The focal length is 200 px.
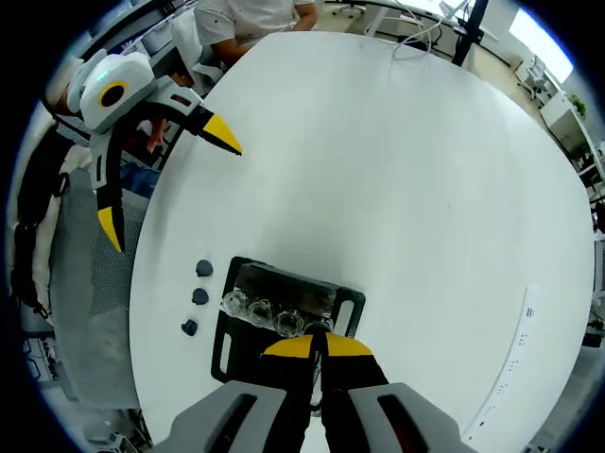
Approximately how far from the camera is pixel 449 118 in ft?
0.670

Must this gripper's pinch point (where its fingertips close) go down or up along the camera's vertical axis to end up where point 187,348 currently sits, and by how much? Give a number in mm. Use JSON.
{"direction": "down", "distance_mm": 76}

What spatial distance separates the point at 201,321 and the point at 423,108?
1.338ft

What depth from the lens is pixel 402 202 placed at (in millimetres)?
191

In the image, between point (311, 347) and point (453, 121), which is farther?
point (453, 121)

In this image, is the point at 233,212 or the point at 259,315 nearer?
the point at 259,315

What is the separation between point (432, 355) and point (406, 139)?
25.4 cm

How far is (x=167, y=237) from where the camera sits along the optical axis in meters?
0.213

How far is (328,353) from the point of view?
0.278ft

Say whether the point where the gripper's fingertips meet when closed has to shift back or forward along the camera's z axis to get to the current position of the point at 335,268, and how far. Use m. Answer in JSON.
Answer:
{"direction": "forward", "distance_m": 0.062}

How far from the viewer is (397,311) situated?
17.4cm

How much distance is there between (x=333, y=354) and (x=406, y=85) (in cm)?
35.8

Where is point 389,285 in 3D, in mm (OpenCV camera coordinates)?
(76, 45, 180)

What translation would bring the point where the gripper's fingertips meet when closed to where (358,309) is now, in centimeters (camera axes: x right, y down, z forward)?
(4.0, 0.3, 4.7)

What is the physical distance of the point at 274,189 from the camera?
0.679 ft

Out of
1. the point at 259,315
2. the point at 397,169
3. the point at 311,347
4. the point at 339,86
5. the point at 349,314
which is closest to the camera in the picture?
the point at 311,347

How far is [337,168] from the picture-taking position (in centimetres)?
20.4

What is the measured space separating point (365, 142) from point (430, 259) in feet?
0.485

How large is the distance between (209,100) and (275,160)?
206mm

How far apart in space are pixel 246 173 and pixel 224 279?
0.402 feet

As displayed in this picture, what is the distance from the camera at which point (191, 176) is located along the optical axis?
0.224m

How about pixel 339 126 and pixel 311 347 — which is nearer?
pixel 311 347

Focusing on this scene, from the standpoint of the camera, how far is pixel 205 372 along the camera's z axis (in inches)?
7.11

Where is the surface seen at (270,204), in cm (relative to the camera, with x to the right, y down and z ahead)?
(-4.2, -3.6, 20.4)

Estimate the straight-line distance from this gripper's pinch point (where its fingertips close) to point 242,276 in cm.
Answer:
7.2

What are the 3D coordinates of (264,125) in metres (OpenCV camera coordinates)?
(-0.061, -0.147, 0.224)

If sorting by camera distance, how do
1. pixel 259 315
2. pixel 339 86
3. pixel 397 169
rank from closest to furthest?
pixel 259 315 < pixel 397 169 < pixel 339 86
